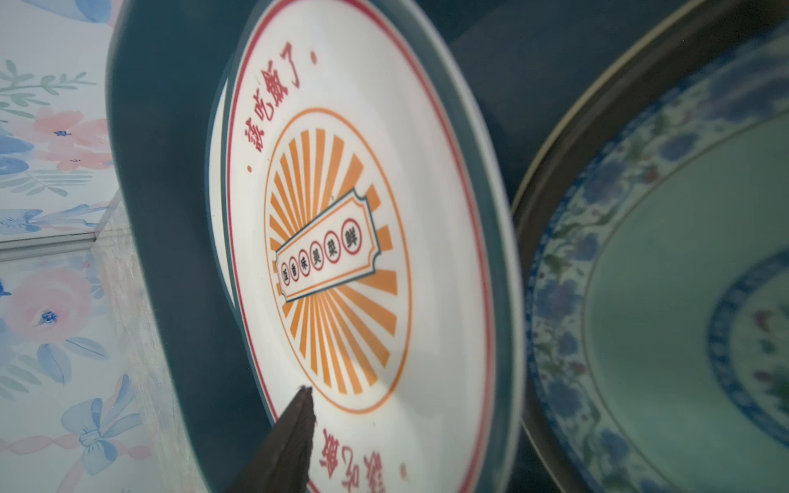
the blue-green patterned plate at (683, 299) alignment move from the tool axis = right: 80 mm, then up: 44 mm
